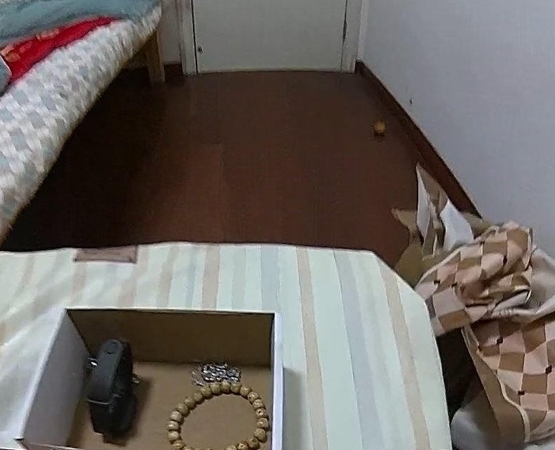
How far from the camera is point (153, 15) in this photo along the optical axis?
5.347ft

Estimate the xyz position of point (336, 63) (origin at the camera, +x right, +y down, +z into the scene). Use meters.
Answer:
(0.325, -0.920, 2.312)

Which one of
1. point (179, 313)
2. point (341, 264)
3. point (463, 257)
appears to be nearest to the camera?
point (179, 313)

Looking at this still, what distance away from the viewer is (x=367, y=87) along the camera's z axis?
2.159 metres

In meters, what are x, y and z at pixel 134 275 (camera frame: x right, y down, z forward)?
(-0.149, 0.049, 0.437)

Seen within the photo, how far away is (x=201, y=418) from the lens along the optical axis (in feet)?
1.034

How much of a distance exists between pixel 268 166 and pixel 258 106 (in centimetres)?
53.5

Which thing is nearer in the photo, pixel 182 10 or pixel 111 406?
pixel 111 406

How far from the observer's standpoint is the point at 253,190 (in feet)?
4.467

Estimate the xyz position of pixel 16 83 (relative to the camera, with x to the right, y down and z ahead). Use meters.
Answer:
(-0.631, -0.397, 0.913)

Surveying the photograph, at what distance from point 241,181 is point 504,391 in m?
1.032

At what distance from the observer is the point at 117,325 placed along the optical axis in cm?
32.6

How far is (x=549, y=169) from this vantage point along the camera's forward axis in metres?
0.855

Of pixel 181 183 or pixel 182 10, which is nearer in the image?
pixel 181 183

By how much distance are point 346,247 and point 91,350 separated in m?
0.900

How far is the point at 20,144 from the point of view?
2.298ft

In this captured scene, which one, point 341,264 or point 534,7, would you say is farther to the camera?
point 534,7

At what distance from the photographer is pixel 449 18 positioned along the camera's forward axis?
124.5 centimetres

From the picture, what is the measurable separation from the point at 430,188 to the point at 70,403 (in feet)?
2.838

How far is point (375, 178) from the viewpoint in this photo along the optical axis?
1.454 metres

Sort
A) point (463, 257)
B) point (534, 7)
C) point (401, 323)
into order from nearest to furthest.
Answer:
point (401, 323)
point (463, 257)
point (534, 7)

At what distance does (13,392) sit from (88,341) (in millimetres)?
89

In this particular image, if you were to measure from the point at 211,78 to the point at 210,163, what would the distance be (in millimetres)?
913
